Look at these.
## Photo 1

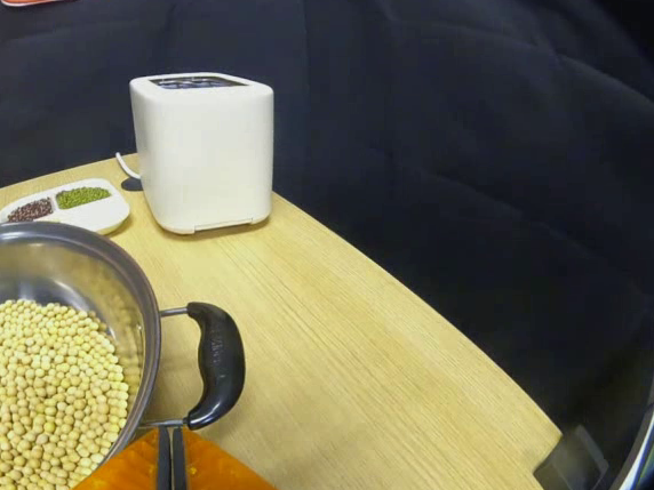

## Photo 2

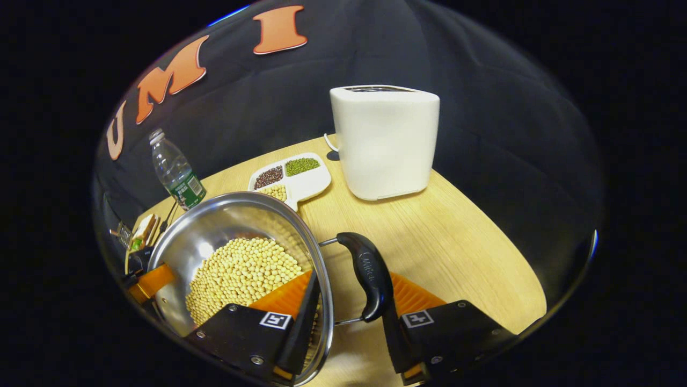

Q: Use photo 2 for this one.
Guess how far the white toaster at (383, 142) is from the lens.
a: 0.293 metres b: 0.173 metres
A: b
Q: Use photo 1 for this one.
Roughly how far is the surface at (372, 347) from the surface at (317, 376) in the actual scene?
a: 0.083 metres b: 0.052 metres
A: b
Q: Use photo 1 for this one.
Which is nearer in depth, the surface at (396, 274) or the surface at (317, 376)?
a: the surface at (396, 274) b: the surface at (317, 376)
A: b
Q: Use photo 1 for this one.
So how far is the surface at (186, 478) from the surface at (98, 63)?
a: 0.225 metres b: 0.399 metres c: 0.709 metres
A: c
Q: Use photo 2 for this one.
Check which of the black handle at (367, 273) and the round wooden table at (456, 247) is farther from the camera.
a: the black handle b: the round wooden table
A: b
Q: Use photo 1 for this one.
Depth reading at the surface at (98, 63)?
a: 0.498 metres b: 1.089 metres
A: a
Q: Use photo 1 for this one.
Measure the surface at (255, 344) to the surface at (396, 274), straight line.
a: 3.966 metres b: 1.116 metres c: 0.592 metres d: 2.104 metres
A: c
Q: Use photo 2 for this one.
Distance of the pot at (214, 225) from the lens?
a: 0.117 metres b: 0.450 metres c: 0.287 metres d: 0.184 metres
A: d
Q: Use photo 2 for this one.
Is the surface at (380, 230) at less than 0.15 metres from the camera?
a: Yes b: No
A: b
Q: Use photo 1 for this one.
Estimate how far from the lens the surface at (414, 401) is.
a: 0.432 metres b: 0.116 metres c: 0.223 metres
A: c
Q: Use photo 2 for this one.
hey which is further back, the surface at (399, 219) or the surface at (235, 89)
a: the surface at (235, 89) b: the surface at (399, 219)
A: a
